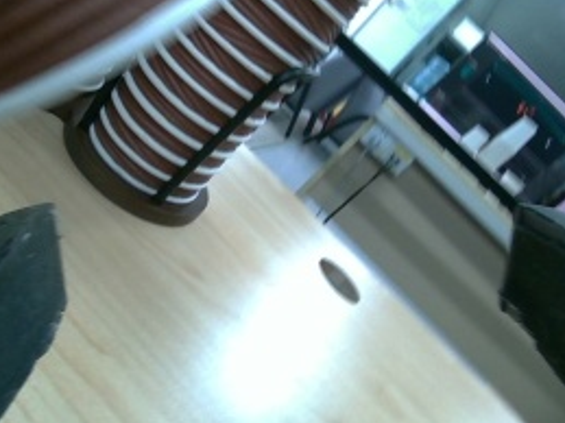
am i right that the spot at pixel <293, 144> is further from camera than the held cup near <1, 9> Answer: yes
Between the spot at pixel <140, 334> and the spot at pixel <145, 29>, what's closest to the camera? Answer: the spot at pixel <145, 29>
I'd like the distance from the camera to the spot at pixel <5, 29>. Roughly is fine. Answer: 70 millimetres
I need to know which of the spot at pixel <114, 421> and the spot at pixel <175, 389> is farther from the camera. Answer: the spot at pixel <175, 389>
how far away is the held cup near <1, 9> from the spot at pixel <114, 421>
Roughly is fine. Answer: 154 millimetres
Could you estimate how far the spot at pixel <236, 44> is from the camera? Roughly is fine. Answer: 239 millimetres
